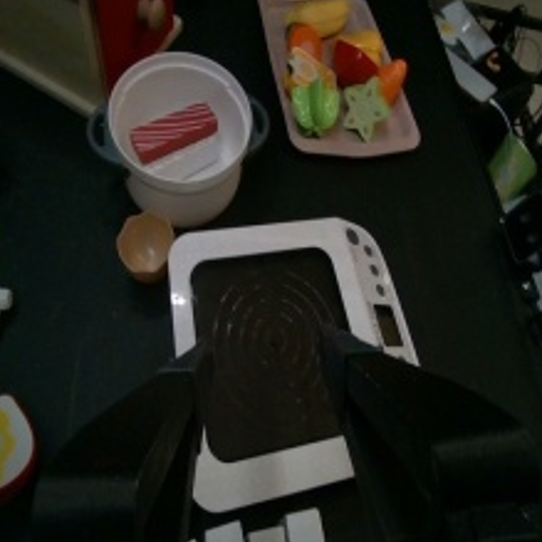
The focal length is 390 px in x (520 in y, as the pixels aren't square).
Seen from the camera, the spot at (434, 58) lies further off than the spot at (503, 397) by about 0.163 metres.
The spot at (164, 132) lies at roughly 0.320 metres from the camera.
Measured from the camera, the spot at (330, 236) is 0.305 metres away.
The distance separating the spot at (204, 501) and the spot at (164, 132) is roughly 0.217 metres.
